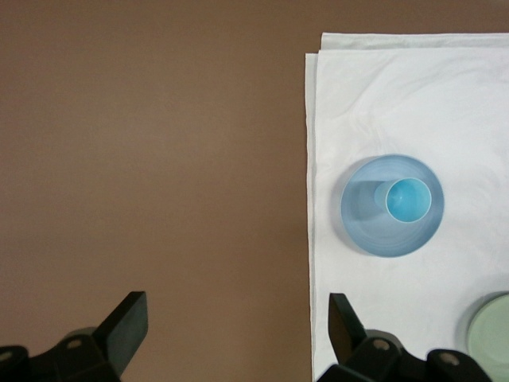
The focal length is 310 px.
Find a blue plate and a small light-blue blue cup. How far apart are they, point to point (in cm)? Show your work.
Blue plate: pixel (370, 231), depth ≈ 59.8 cm
Small light-blue blue cup: pixel (408, 200), depth ≈ 55.6 cm
Difference across the image ≈ 8.3 cm
Depth difference = 59.8 - 55.6 = 4.2 cm
Distance = sqrt(difference across the image^2 + depth difference^2) = sqrt(8.3^2 + 4.2^2) = 9.3 cm
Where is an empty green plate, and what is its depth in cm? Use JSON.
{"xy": [490, 334], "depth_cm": 62.2}
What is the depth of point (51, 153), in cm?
60.0
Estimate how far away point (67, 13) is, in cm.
56.8
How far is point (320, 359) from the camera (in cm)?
64.2
